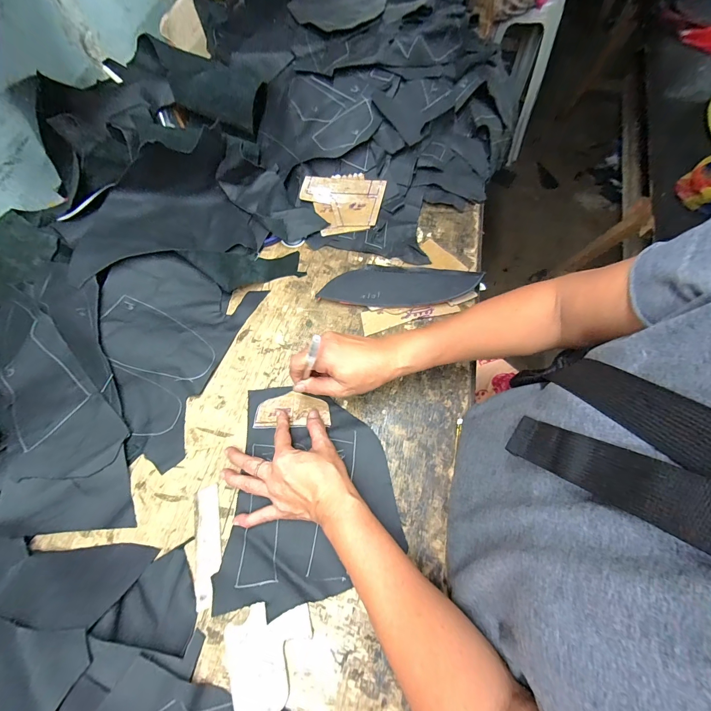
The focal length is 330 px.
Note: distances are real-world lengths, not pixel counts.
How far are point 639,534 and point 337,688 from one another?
29.6cm

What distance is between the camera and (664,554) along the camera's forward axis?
0.521 ft

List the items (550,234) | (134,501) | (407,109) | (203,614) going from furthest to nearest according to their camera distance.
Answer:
(550,234), (407,109), (134,501), (203,614)

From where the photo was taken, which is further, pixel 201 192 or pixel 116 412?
pixel 201 192

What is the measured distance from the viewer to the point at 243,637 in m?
0.312

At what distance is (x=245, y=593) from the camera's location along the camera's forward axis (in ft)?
1.068

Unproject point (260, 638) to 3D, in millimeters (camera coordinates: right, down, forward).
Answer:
(-90, 269, 310)

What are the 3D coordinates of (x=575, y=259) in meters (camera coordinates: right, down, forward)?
(0.696, -0.302, 1.031)

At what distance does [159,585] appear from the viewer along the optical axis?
32.9cm

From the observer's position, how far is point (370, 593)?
27.3 centimetres

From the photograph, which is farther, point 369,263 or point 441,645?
point 369,263

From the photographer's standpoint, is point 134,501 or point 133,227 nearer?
point 134,501

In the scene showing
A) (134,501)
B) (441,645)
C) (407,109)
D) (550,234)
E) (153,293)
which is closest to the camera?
(441,645)

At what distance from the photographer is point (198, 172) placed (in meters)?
0.486

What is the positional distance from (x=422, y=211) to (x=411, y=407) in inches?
12.76

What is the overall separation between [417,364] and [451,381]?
97mm

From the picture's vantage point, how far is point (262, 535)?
34.3cm

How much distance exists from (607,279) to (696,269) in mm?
88

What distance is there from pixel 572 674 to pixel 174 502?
1.210 ft

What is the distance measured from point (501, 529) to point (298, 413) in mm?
242

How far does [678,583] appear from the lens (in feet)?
0.472

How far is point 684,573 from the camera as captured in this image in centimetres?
14.5

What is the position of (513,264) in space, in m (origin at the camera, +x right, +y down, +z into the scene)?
(0.710, -0.410, 1.468)
